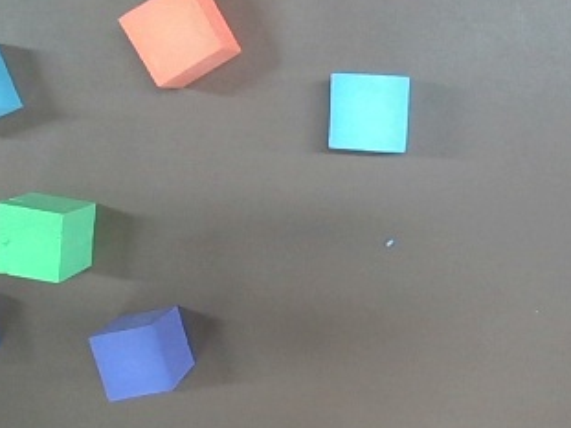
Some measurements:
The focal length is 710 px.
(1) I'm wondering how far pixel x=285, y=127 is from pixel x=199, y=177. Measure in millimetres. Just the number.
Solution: 90
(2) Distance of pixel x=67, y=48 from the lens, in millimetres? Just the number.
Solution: 654
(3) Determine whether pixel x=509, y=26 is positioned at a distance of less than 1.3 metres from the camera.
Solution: Yes.
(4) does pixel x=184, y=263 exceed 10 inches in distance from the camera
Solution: Yes.
